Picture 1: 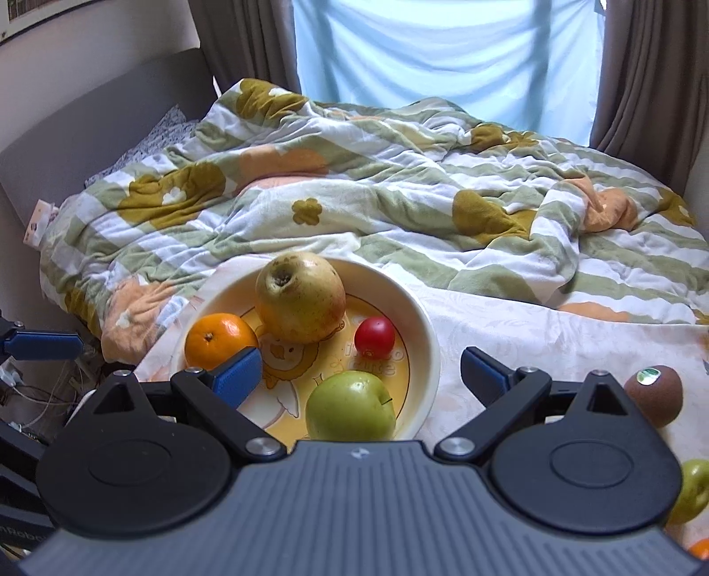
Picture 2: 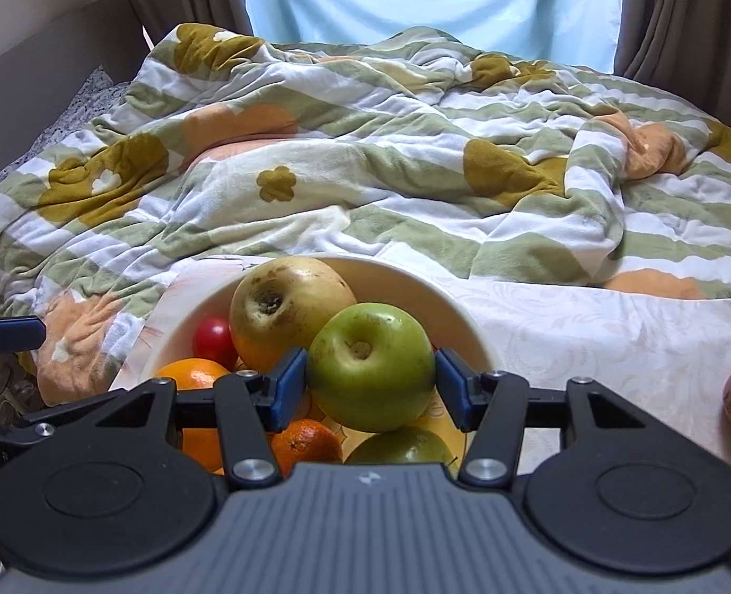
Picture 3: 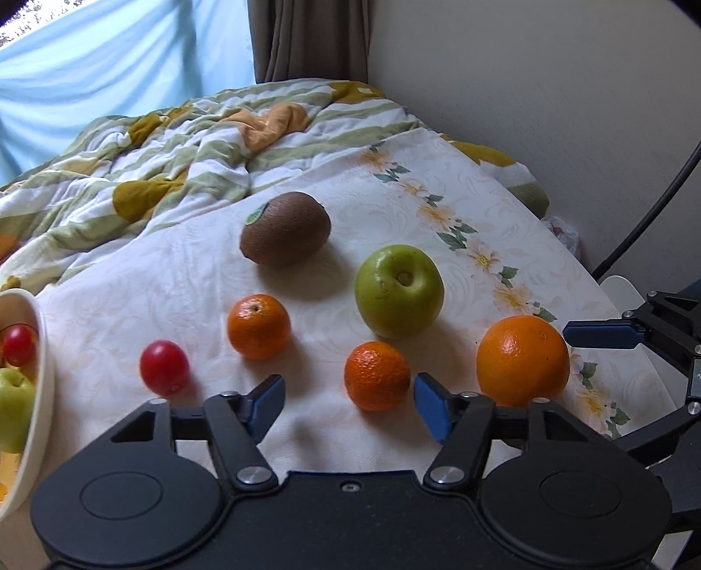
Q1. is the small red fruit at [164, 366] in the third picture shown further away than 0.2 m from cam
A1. No.

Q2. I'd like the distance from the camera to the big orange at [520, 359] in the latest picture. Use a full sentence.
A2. The depth of the big orange at [520, 359] in the latest picture is 0.149 m.

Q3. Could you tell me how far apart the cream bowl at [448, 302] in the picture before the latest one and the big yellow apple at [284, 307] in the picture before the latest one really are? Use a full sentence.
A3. Measured point to point, the cream bowl at [448, 302] in the picture before the latest one and the big yellow apple at [284, 307] in the picture before the latest one are 0.087 m apart.

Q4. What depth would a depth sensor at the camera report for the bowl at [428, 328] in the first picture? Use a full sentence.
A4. The depth of the bowl at [428, 328] in the first picture is 0.224 m.

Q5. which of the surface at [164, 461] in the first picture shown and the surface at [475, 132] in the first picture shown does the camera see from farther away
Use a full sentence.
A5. Of the surface at [164, 461] in the first picture shown and the surface at [475, 132] in the first picture shown, the one sitting further away is the surface at [475, 132] in the first picture shown.

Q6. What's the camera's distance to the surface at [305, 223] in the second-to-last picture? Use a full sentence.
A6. The camera is separated from the surface at [305, 223] in the second-to-last picture by 0.577 m.

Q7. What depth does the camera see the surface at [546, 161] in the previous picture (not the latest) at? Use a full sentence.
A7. The photo places the surface at [546, 161] in the previous picture (not the latest) at a depth of 0.621 m.

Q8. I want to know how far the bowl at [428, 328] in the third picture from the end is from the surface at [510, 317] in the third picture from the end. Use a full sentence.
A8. A straight line from the bowl at [428, 328] in the third picture from the end to the surface at [510, 317] in the third picture from the end would be 0.099 m long.

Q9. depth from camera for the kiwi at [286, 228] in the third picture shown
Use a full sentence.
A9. The camera is separated from the kiwi at [286, 228] in the third picture shown by 0.202 m.

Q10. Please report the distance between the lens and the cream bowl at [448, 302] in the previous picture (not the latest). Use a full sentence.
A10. The range from the camera to the cream bowl at [448, 302] in the previous picture (not the latest) is 0.209 m.

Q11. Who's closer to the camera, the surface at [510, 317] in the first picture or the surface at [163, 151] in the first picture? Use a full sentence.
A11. For the surface at [510, 317] in the first picture versus the surface at [163, 151] in the first picture, closer to the camera is the surface at [510, 317] in the first picture.

